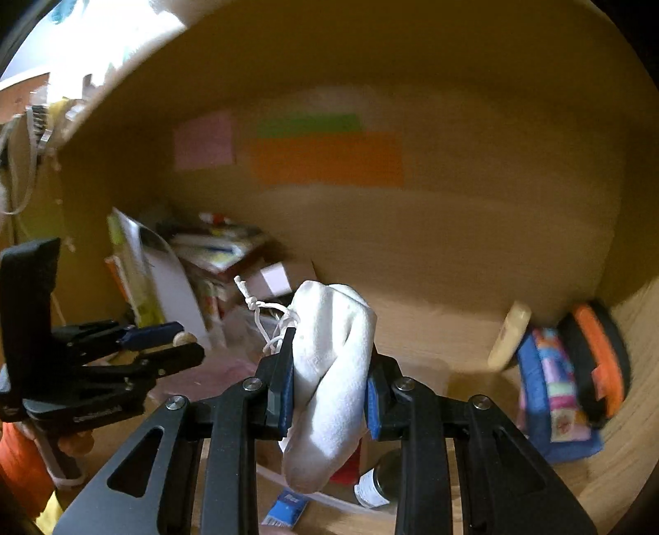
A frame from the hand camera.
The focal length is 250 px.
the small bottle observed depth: 11.3 centimeters.
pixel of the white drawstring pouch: <329, 371>
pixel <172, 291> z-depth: 32.3 centimeters.
